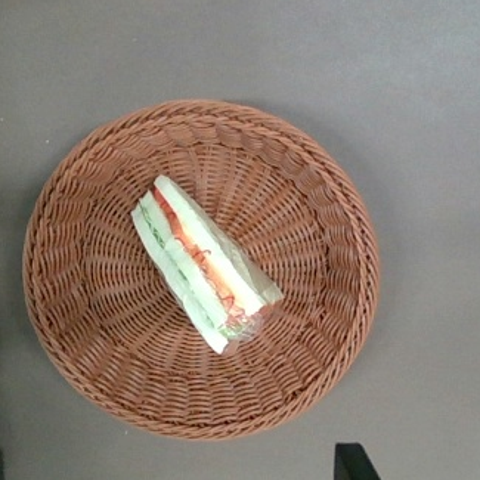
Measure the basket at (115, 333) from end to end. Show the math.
Actual size ≈ 28.9 cm
Endpoints: (24, 270), (378, 270)
Size in pixels = 378 - 24 = 354 px
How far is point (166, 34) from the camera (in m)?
0.48
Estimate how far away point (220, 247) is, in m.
0.43
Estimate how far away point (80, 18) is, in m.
0.47
